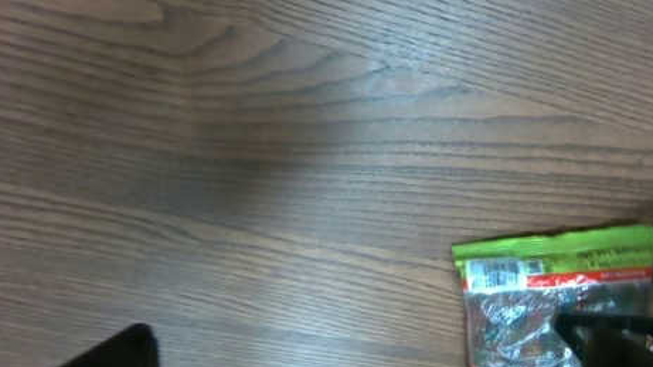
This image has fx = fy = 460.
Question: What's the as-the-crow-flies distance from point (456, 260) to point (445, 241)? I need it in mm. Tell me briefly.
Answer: Best guess: 16mm.

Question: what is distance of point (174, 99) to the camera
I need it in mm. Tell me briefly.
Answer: Looks like 281mm.

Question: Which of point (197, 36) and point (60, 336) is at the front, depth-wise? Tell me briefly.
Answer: Point (197, 36), by the look of it.

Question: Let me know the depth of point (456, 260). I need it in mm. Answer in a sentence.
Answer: Its depth is about 318mm.

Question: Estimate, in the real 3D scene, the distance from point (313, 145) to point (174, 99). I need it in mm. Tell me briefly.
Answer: 86mm or so.

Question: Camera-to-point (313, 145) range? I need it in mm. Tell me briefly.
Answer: Maybe 293mm.

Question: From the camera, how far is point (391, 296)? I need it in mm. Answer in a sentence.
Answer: It's roughly 325mm from the lens.

